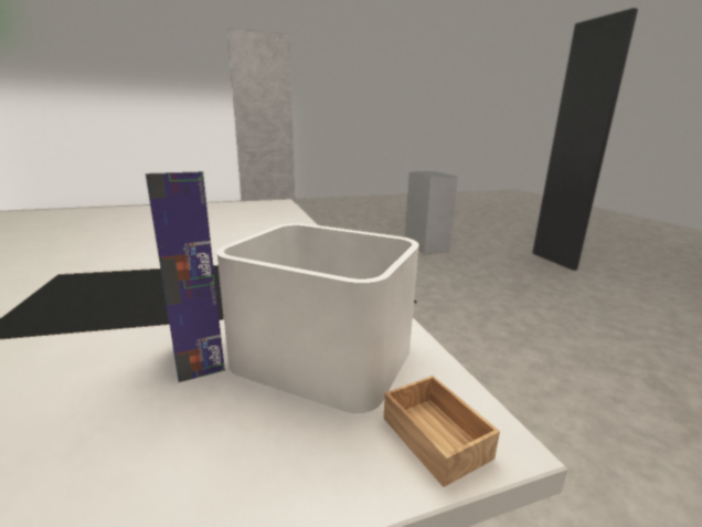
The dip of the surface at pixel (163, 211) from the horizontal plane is 90 degrees.
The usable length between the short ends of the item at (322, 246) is 6.4 inches.
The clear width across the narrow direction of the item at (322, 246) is 5.1 inches.
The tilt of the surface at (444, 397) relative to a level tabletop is 89 degrees.
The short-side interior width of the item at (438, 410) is 1.9 inches.
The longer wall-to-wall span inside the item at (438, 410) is 2.9 inches.
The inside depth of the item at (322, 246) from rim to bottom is 4.8 inches.
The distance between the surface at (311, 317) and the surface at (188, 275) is 4.9 inches.
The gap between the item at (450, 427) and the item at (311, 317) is 0.5 inches.
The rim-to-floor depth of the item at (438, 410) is 1.0 inches.
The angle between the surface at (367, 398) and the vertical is 0 degrees.
